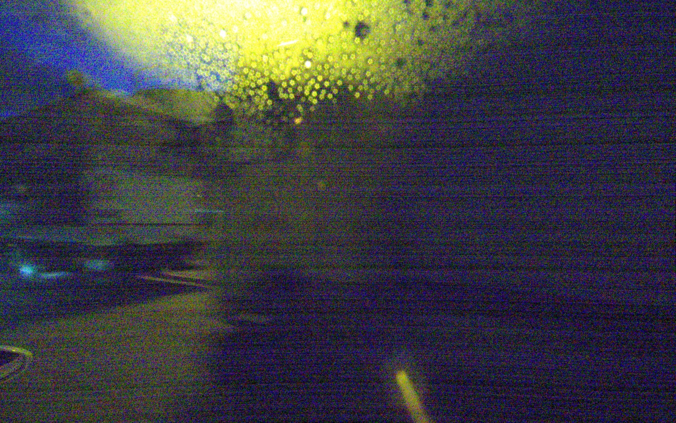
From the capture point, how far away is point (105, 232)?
20.7 feet

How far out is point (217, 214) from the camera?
4551 mm

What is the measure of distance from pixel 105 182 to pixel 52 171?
1.68 metres

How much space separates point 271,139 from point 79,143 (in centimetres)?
467

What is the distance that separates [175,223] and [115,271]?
1436mm

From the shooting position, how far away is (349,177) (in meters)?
3.42

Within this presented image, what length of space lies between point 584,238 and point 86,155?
298 inches

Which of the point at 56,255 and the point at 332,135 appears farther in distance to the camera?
the point at 56,255

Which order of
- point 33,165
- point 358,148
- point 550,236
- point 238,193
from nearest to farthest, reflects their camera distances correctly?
point 550,236
point 358,148
point 238,193
point 33,165

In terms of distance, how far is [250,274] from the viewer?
4.14 meters

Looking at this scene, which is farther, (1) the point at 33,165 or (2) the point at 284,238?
(1) the point at 33,165

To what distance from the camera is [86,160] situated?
6295 mm

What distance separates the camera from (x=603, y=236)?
7.37 feet

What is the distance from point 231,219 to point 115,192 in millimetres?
3539

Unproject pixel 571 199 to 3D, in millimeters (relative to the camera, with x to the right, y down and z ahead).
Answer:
(1655, -126, 2456)

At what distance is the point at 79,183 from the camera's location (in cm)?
628

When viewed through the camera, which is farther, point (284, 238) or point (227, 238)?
point (227, 238)

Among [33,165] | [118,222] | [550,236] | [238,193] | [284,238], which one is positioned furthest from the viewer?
[33,165]

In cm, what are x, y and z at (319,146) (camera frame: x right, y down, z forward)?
(-20, -73, 363)

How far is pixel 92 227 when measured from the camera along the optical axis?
6.15m

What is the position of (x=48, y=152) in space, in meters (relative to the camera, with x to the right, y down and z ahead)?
(-5.92, -1.28, 7.07)

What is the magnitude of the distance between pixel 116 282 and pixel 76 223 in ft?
8.67

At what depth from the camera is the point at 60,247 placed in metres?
7.80
